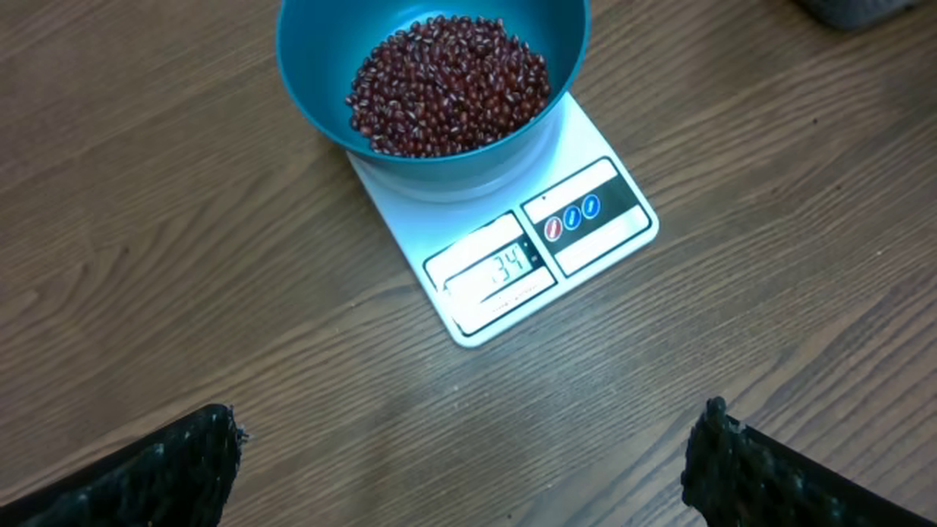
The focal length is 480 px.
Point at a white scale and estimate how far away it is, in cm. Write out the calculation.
Location: (505, 240)
Opposite edges: (406, 255), (604, 139)
Size in the image = √((604 − 406)² + (255 − 139)²) = 229 px
Physical size ≈ 15.2 cm
Distance from the camera = focal length × physical size / size in the image = 480 × 15.2 / 229 = 31.9 cm
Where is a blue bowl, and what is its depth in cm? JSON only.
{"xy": [330, 31], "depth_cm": 29.2}
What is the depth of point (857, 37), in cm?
34.9
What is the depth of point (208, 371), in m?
0.318
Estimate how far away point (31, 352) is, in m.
0.330
